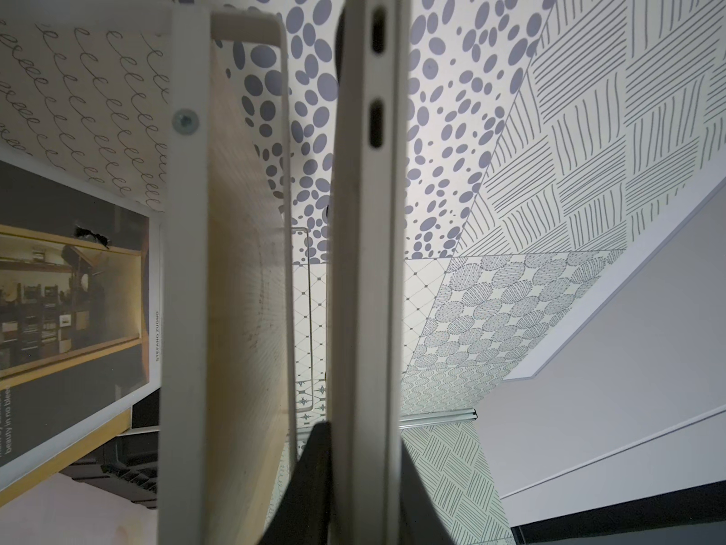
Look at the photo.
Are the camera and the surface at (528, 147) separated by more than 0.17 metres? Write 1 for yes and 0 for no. 1
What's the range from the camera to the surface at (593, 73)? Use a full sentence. Seen from the camera, the surface at (593, 73) lies at a depth of 33.6 centimetres.
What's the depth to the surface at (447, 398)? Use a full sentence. The depth of the surface at (447, 398) is 104.1 centimetres.
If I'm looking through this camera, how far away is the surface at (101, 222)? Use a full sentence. The surface at (101, 222) lies at roughly 23.0 centimetres from the camera.
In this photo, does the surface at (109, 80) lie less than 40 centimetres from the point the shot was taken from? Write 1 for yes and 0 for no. 1
